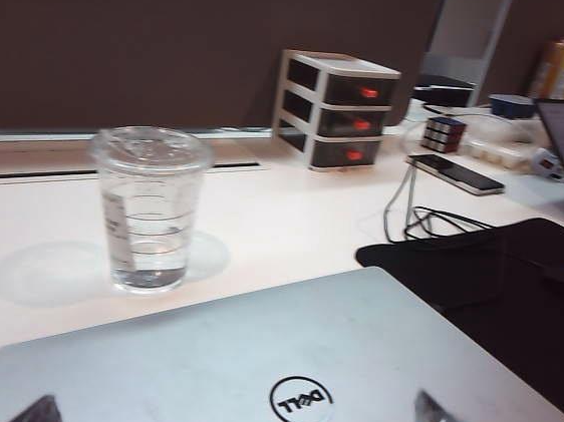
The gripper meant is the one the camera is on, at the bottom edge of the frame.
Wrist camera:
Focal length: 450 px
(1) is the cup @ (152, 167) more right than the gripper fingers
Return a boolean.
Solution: false
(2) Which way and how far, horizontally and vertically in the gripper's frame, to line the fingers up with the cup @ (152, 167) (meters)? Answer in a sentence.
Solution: The in-plane displacement from the gripper axis to the cup @ (152, 167) amounts to 0.084 meters left and 0.040 meters down.
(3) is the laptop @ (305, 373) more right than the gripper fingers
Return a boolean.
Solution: true
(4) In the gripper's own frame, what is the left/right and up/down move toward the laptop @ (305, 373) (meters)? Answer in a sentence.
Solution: Aligning the claw with the laptop @ (305, 373) in the gripper's frame takes 0.025 meters right and 0.153 meters down.
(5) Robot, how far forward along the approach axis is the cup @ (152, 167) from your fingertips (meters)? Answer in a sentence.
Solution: In the gripper's forward direction, the gap from the tips to the cup @ (152, 167) measures 0.238 meters.
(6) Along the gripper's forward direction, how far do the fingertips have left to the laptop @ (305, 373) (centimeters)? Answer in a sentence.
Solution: In the pointing direction, the distance still to close between the jaws and the laptop @ (305, 373) is 15.5 centimeters.
